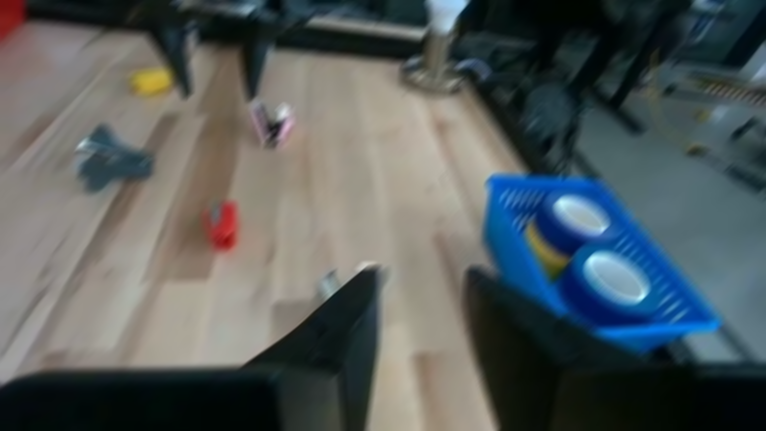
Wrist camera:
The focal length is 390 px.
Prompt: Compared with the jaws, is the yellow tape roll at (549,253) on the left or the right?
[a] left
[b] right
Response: [b] right

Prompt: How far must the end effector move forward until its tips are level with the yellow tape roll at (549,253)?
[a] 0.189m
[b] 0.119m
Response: [a] 0.189m

